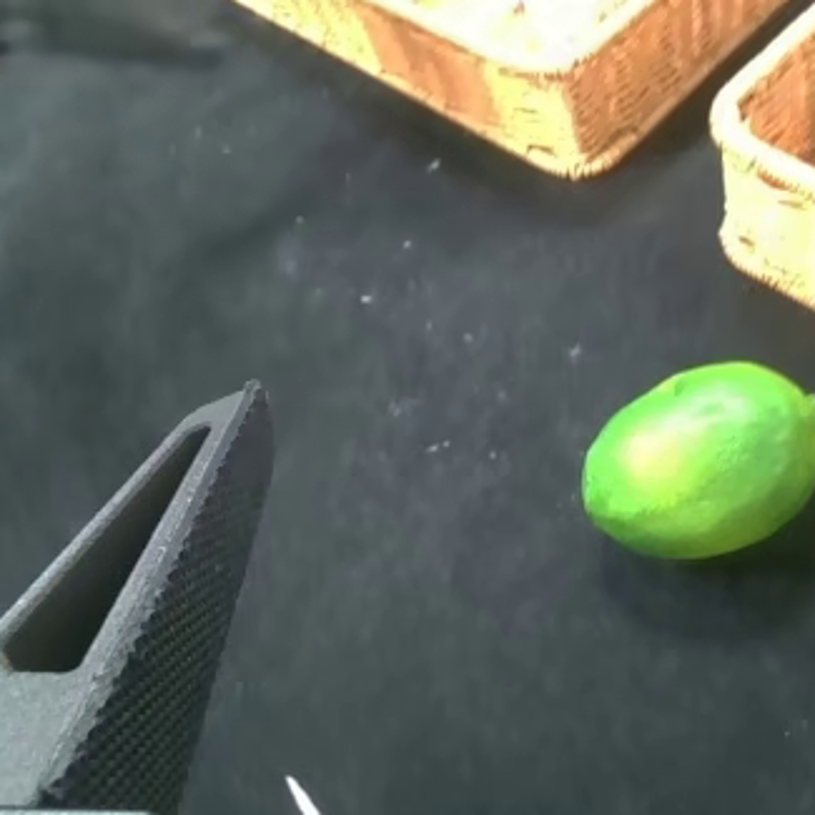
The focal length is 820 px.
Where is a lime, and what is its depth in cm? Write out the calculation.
Location: (705, 460)
Edge pixels: (677, 376), (735, 549)
Apparent size = sqrt((735 - 677)**2 + (549 - 376)**2) = 182 px
True size ~ 6.0 cm
Distance = focal length * true size / apparent size = 820 * 6.0 / 182 = 27.0 cm
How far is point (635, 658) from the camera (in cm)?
28.9
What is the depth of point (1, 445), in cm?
43.5
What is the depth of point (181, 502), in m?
0.10
